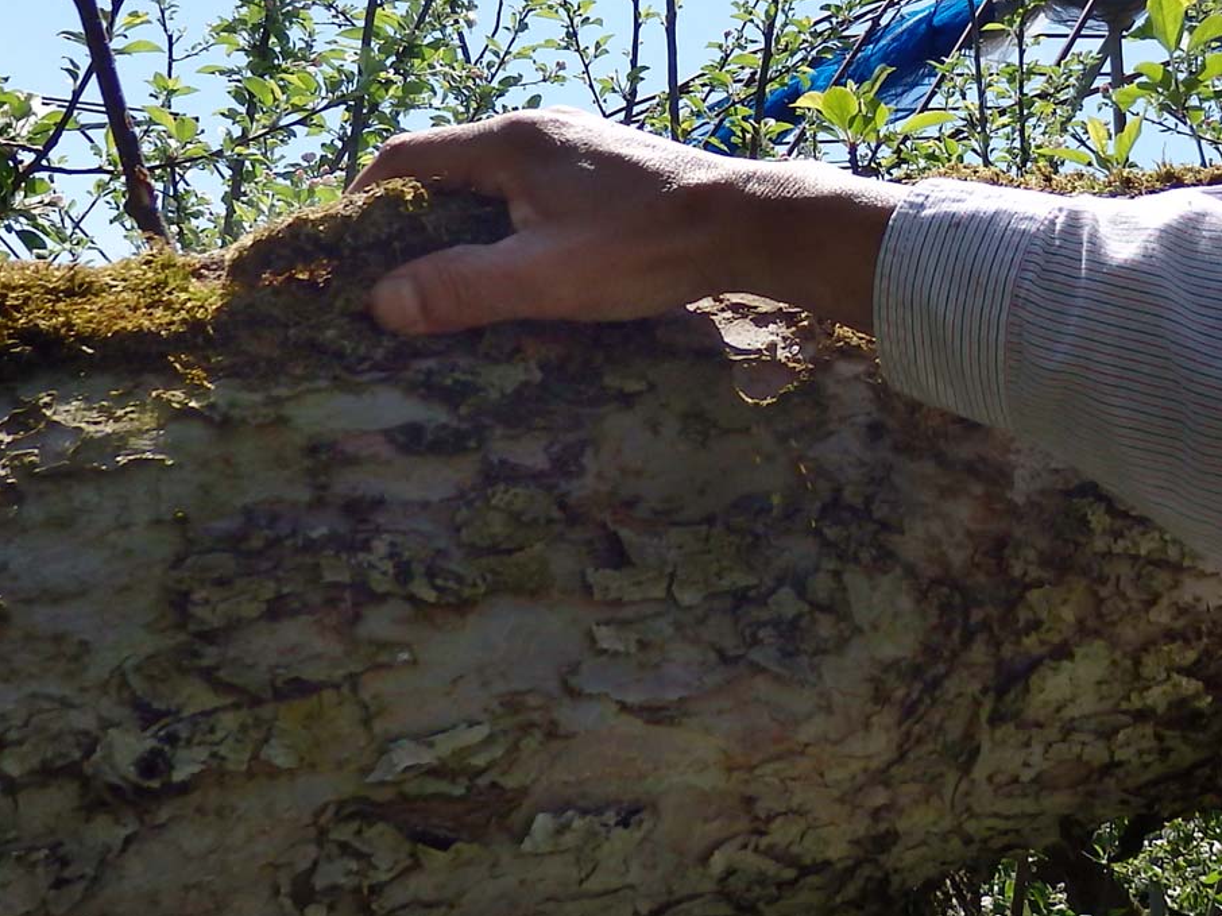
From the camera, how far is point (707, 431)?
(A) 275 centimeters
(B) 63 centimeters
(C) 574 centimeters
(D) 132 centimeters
B
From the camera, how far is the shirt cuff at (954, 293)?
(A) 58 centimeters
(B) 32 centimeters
A
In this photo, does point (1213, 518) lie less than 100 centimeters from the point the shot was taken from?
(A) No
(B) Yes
B
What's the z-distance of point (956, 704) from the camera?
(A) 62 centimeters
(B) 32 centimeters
A
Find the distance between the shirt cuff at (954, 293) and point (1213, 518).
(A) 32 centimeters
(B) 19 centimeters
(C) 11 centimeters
C
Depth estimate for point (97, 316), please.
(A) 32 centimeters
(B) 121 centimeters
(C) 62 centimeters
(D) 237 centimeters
C
